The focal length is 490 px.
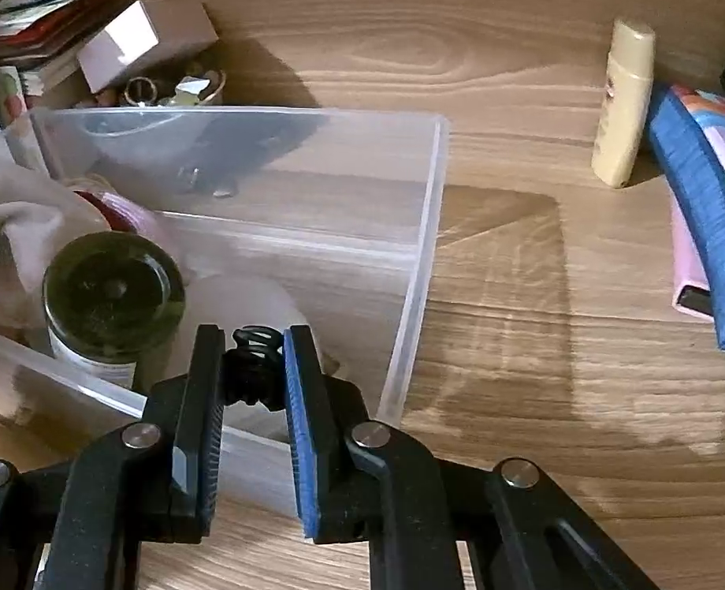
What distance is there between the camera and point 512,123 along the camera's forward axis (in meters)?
0.316

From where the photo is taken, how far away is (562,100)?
0.295 meters

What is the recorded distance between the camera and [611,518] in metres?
0.154

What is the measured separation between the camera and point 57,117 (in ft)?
0.794

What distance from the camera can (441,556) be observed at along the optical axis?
0.059m

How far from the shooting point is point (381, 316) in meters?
0.226

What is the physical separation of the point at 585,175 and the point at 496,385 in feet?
0.561

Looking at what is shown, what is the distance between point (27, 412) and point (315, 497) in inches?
6.86

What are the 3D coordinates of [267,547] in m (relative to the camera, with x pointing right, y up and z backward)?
(-0.028, -0.090, -0.155)

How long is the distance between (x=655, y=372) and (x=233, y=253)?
0.736 feet

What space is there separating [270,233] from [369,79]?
13.6 centimetres

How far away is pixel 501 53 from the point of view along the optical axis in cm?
28.1

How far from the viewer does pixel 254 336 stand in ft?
0.399

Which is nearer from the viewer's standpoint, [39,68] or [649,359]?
[649,359]

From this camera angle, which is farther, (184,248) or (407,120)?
(184,248)

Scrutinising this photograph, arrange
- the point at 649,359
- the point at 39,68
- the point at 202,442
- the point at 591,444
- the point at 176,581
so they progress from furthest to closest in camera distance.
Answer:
the point at 39,68 > the point at 649,359 > the point at 591,444 > the point at 176,581 > the point at 202,442

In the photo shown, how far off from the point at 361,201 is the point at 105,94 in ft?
0.615

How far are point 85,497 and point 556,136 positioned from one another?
340mm

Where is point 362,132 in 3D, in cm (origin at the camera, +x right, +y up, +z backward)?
(0.1, 7.3, -21.3)

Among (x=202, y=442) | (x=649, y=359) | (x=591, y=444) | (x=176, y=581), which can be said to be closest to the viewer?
(x=202, y=442)

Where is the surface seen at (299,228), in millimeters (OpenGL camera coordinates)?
(-35, 37, -268)

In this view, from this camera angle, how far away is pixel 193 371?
0.098 meters

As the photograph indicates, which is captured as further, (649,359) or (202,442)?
(649,359)
